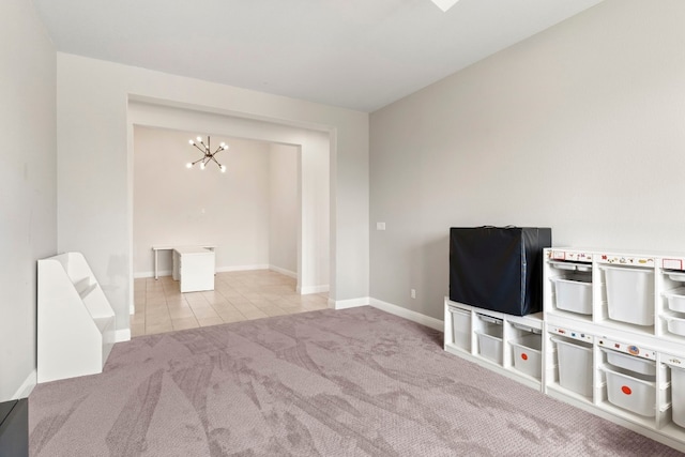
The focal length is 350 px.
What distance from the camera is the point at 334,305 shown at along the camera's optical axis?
4777mm

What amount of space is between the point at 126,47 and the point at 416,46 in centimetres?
257

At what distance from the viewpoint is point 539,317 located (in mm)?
2527

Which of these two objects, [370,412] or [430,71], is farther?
[430,71]

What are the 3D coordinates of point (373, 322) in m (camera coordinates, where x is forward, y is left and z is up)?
(4.11, -0.36, -1.10)

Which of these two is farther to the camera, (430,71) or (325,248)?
(325,248)

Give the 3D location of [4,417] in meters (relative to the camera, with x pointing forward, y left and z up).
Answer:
(1.07, 1.03, -0.58)

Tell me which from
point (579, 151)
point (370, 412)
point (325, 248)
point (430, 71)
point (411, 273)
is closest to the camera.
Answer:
point (370, 412)

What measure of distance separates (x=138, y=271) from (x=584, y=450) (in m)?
7.99

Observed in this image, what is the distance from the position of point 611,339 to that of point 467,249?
1131 mm

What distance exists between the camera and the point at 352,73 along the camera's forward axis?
12.0 feet

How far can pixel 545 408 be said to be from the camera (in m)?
2.21

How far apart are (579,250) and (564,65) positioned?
1453mm

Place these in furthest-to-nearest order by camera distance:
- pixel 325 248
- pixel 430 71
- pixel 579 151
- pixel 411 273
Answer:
1. pixel 325 248
2. pixel 411 273
3. pixel 430 71
4. pixel 579 151

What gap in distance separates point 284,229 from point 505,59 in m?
5.77

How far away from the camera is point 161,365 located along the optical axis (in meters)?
2.88

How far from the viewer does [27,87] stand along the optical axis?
246 cm

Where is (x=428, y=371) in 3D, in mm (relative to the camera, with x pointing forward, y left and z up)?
(2750, -676, -1126)

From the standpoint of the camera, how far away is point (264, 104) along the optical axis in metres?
4.20

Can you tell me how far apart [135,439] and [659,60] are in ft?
12.5

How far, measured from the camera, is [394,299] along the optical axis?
4535 mm

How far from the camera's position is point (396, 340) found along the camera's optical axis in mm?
3461
